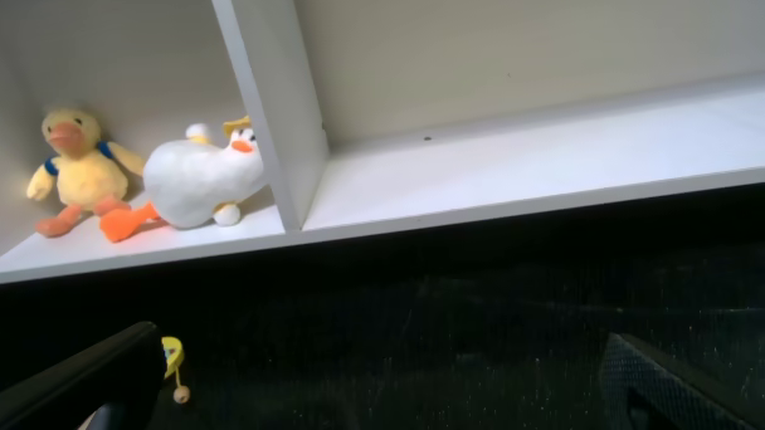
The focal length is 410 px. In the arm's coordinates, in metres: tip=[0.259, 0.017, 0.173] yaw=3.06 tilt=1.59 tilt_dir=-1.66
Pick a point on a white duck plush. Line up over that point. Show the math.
White duck plush: pixel (204, 177)
Going straight down, the gripper lands: below the picture
Offset right in the picture ≈ -0.142 m
Offset up in the picture ≈ 0.241 m
Picture right, in the arm's axes = (cos(yaw), sin(yaw)) = (cos(3.06), sin(3.06)) = (-0.997, 0.082)
Picture up, in the arm's axes = (-sin(yaw), cos(yaw)) = (-0.082, -0.997)
Move = offset right * picture right + offset up * picture up = -0.142 * (-0.997, 0.082) + 0.241 * (-0.082, -0.997) = (0.122, -0.252) m
Target = tip + move = (0.259, 0.017) + (0.122, -0.252) = (0.381, -0.235) m
Length of the move = sqrt(0.122^2 + (-0.252)^2) = 0.280 m
Lined up before moving (within 0.02 m)? 0.280 >= 0.02, so no
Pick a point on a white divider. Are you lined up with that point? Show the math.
White divider: pixel (254, 8)
Going straight down, the gripper lands: below the picture
Offset right in the picture ≈ -0.063 m
Offset up in the picture ≈ 0.258 m
Picture right, in the arm's axes = (cos(yaw), sin(yaw)) = (cos(3.06), sin(3.06)) = (-0.997, 0.082)
Picture up, in the arm's axes = (-sin(yaw), cos(yaw)) = (-0.082, -0.997)
Move = offset right * picture right + offset up * picture up = -0.063 * (-0.997, 0.082) + 0.258 * (-0.082, -0.997) = (0.042, -0.262) m
Target = tip + move = (0.259, 0.017) + (0.042, -0.262) = (0.301, -0.245) m
Length of the move = sqrt(0.042^2 + (-0.262)^2) = 0.265 m
Lined up (within 0.02 m)? 0.265 >= 0.02, so no
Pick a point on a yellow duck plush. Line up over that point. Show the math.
Yellow duck plush: pixel (92, 180)
Going straight down, the gripper lands: below the picture
Offset right in the picture ≈ -0.301 m
Offset up in the picture ≈ 0.321 m
Picture right, in the arm's axes = (cos(yaw), sin(yaw)) = (cos(3.06), sin(3.06)) = (-0.997, 0.082)
Picture up, in the arm's axes = (-sin(yaw), cos(yaw)) = (-0.082, -0.997)
Move = offset right * picture right + offset up * picture up = -0.301 * (-0.997, 0.082) + 0.321 * (-0.082, -0.997) = (0.274, -0.345) m
Target = tip + move = (0.259, 0.017) + (0.274, -0.345) = (0.533, -0.328) m
Length of the move = sqrt(0.274^2 + (-0.345)^2) = 0.441 m
Lined up before moving (within 0.02 m)? 0.441 >= 0.02, so no
